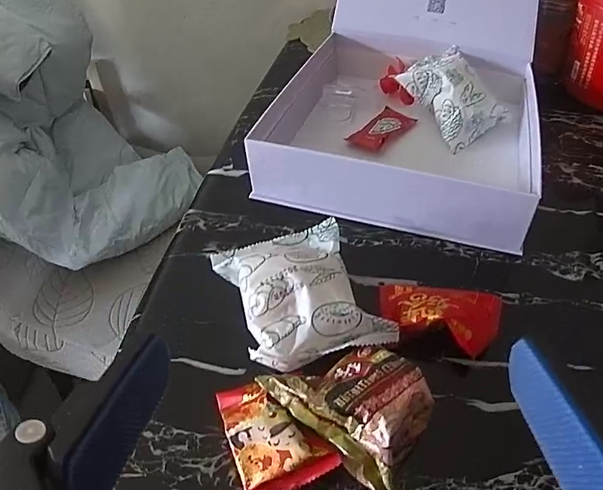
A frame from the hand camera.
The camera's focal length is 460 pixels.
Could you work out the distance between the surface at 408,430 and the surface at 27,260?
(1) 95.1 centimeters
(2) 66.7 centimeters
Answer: 2
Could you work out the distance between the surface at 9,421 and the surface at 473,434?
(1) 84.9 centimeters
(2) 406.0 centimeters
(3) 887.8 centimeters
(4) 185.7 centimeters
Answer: 1
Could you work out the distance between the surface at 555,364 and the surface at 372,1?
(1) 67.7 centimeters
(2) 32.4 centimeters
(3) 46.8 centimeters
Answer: 3
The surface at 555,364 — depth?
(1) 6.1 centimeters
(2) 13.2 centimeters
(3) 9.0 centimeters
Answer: 3
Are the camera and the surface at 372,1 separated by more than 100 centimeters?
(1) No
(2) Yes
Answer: 1
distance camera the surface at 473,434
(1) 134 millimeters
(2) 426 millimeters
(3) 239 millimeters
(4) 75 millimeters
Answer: 3
